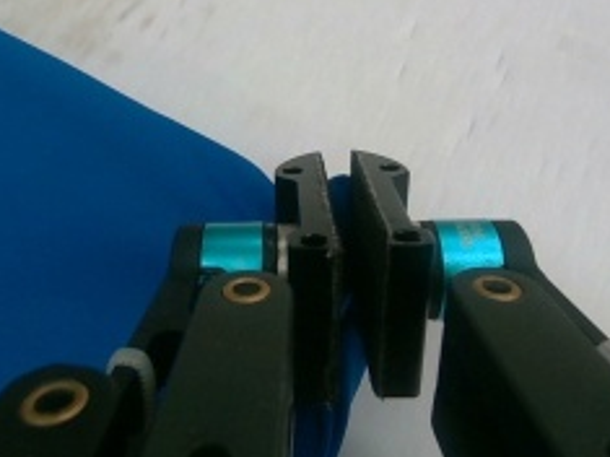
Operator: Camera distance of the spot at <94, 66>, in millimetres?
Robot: The spot at <94, 66> sits about 182 mm away.
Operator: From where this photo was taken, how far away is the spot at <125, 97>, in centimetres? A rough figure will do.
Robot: The depth is 16 cm.
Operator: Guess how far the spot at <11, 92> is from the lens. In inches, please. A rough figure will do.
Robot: Around 7 in.
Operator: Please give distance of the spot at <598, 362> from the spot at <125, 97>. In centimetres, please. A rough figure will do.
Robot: Roughly 14 cm in a straight line.
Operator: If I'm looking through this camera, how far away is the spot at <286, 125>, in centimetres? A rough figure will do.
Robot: It's 16 cm away.
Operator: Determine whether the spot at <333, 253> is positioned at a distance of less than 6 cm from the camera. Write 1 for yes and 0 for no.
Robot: 0
